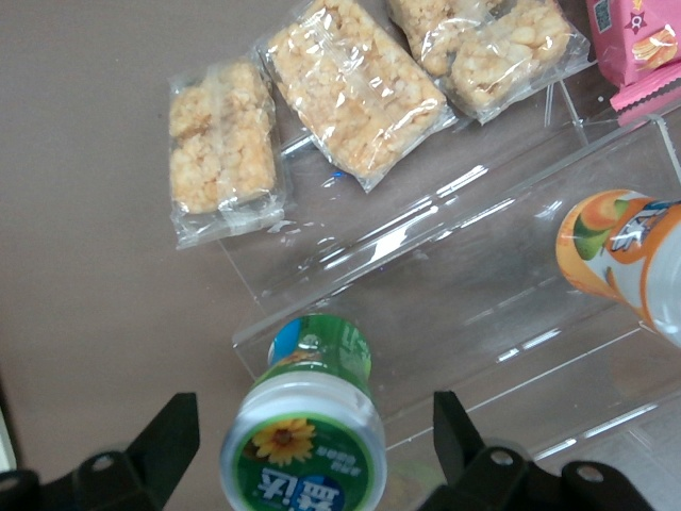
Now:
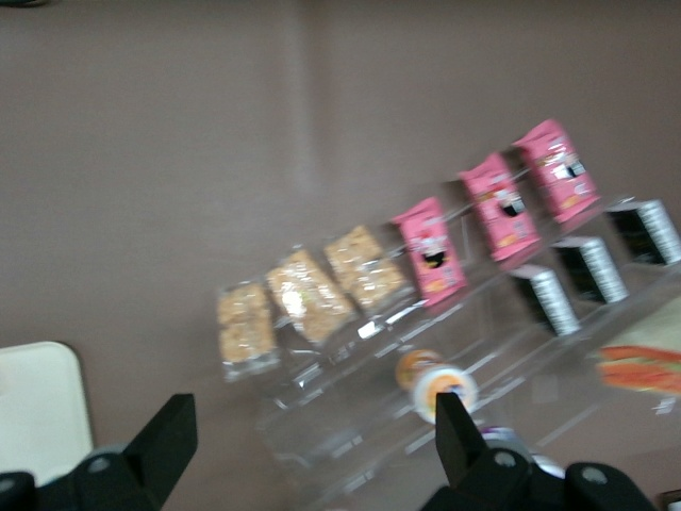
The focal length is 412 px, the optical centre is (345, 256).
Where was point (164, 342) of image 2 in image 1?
[87, 181]
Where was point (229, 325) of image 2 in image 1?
[187, 138]
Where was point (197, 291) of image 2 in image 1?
[139, 84]
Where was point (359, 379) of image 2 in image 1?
[440, 266]
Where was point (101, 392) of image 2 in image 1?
out of view
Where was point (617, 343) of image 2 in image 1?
out of view
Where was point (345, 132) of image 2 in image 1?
out of view
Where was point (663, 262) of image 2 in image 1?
out of view
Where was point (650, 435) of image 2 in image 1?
out of view
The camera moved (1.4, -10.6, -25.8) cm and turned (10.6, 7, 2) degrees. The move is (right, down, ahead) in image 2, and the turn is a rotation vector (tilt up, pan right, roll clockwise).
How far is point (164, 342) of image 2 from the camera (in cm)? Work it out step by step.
Match in image 1: (87, 181)
Lens distortion: small
Without the rotation = (87, 181) rotated by (-10.6, -7, -2) degrees = (14, 265)
Disparity in x = 14 - 164 = -150 px
Pixels from centre = 14 - 345 = -331 px
Depth = (focal length * move right - pixels from centre * move ahead) / disparity = (412 * 1.4 - (-331) * (-25.8)) / (-150) = (576.8 - 8539.8) / (-150) = -7963 / (-150) = 53.1 cm
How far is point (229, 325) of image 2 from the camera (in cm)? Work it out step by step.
Match in image 1: (187, 138)
Lens distortion: small
Without the rotation = (187, 138) rotated by (-10.6, -7, -2) degrees = (130, 219)
Disparity in y = 219 - 325 = -106 px
Pixels from centre = 219 - 256 = -37 px
Depth = (focal length * move down - pixels from centre * move ahead) / disparity = (412 * (-10.6) - (-37) * (-25.8)) / (-106) = (-4367.2 - 954.6) / (-106) = -5321.8 / (-106) = 50.2 cm
